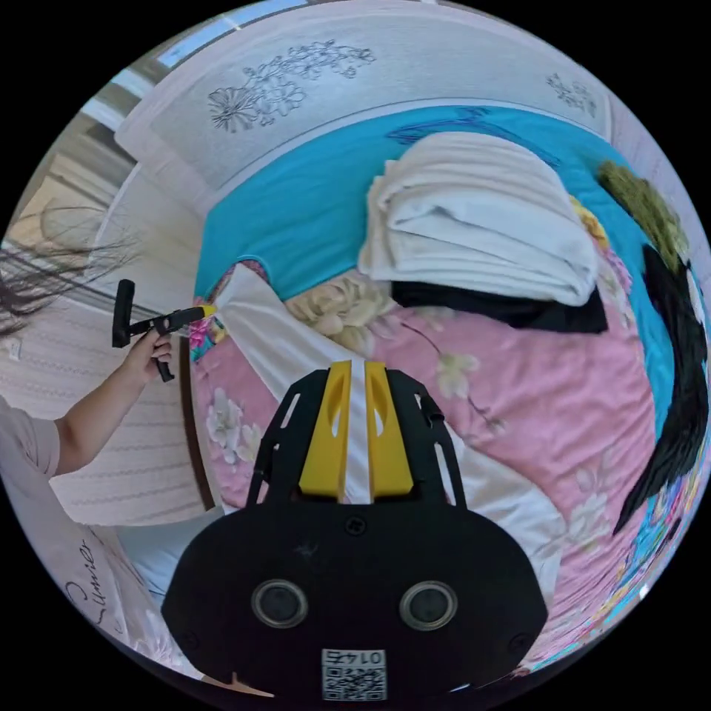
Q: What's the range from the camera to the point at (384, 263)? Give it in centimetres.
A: Depth: 22.1 centimetres.
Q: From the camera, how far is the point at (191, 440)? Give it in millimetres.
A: 1026 millimetres from the camera.
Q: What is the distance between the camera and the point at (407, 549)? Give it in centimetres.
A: Depth: 3.8 centimetres.
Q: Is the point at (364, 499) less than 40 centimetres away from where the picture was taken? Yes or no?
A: Yes.
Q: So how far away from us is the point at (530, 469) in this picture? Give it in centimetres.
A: Somewhere near 17.8 centimetres.
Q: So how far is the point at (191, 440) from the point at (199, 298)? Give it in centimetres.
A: Somewhere around 115.2 centimetres.
